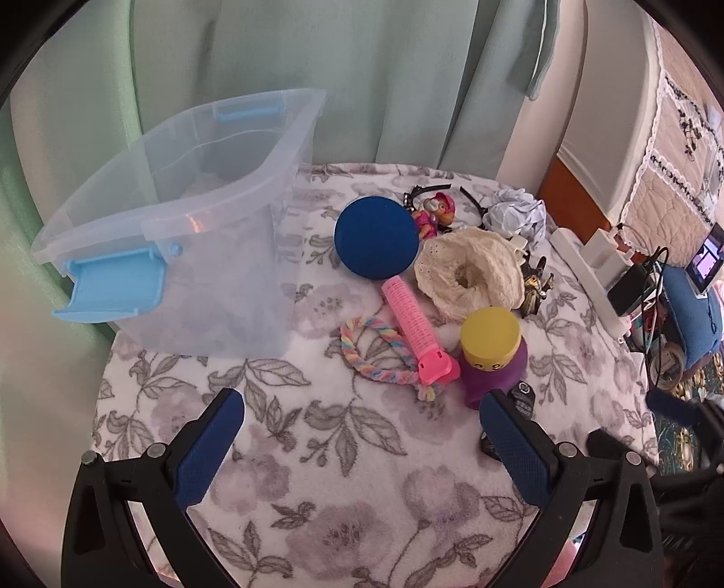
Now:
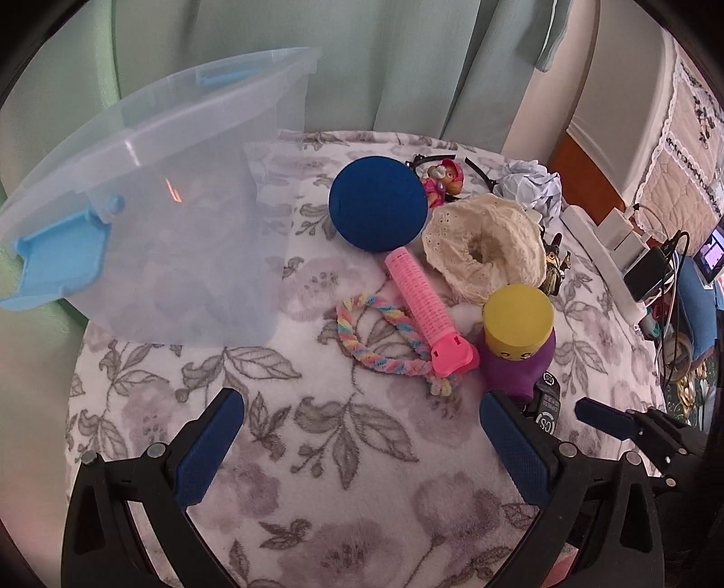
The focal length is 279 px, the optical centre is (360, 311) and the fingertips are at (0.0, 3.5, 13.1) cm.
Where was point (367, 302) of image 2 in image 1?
[366, 323]
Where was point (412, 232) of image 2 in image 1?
[405, 263]
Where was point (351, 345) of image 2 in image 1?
[352, 358]
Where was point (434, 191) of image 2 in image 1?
[427, 222]
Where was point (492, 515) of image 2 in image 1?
[472, 505]
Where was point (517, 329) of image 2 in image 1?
[488, 344]
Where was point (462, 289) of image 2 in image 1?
[448, 311]
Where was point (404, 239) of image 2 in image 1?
[399, 268]
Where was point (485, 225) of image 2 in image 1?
[469, 255]
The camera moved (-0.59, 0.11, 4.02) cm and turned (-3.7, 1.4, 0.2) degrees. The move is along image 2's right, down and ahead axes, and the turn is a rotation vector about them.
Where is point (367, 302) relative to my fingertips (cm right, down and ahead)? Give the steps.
In image 1: (366, 323)
Lens distortion: small
Without the rotation = (366, 323) rotated by (3.7, -1.4, -0.2) degrees = (359, 305)
Disparity in x = 359 - 367 = -8 px, too small to triangulate
Depth by eye: about 20.7 cm
Right of the camera = (x - centre x) * depth / focal length = (367 - 360) * 20.7 / 279 = 0.5 cm
Down from the camera = (y - centre y) * depth / focal length = (302 - 311) * 20.7 / 279 = -0.7 cm
From the fingertips = (right, down, depth) - fingertips = (0.5, -0.7, 20.7) - (0.0, 3.5, 13.1) = (0.5, -4.2, 7.6) cm
Is that point where the fingertips would close? no
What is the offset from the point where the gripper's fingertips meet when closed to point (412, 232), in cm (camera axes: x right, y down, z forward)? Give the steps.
In image 1: (405, 263)
Lens distortion: small
Without the rotation = (405, 263) rotated by (3.7, -1.4, -0.2) degrees = (398, 244)
Disparity in x = 398 - 412 = -14 px
Pixels from centre = 398 - 360 = 38 px
Depth = (focal length * move right - pixels from centre * move ahead) / disparity = (279 * (-0.59) - 38 * 4.02) / (-14) = (-164.61 - 152.76) / (-14) = -317.37 / (-14) = 22.7 cm
Right of the camera: about 4.4 cm
Down from the camera: about -6.6 cm
From the fingertips = (right, down, depth) - fingertips = (4.4, -6.6, 22.7) - (0.0, 3.5, 13.1) = (4.4, -10.1, 9.6) cm
Is that point where the fingertips would close? no
